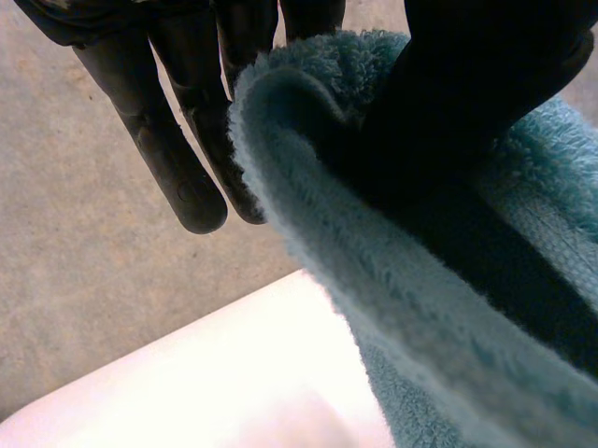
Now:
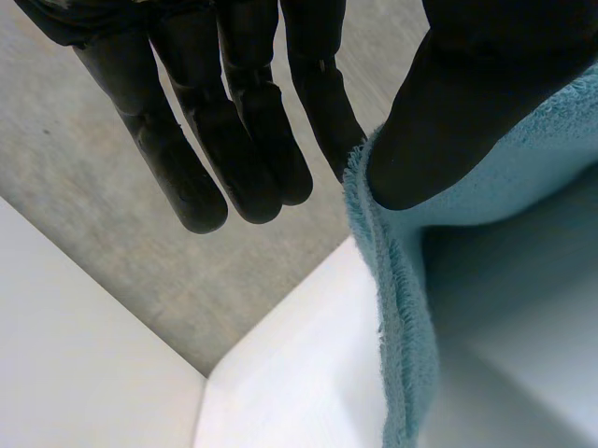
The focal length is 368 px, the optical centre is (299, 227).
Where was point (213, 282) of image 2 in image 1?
[49, 314]
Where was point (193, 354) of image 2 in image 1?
out of view
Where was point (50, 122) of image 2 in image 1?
out of view
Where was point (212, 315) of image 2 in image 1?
[33, 352]
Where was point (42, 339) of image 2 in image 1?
out of view
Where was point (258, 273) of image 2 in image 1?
[108, 318]
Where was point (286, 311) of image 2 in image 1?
[121, 372]
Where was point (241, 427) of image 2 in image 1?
out of view
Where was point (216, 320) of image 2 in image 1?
[35, 359]
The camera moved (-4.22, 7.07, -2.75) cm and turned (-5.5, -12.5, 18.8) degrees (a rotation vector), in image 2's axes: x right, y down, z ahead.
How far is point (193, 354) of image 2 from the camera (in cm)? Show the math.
Same point in image 1: out of view, so can't triangulate
Depth: about 66.0 cm
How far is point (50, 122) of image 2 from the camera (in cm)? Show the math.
Same point in image 1: out of view, so can't triangulate
Depth: about 58.7 cm
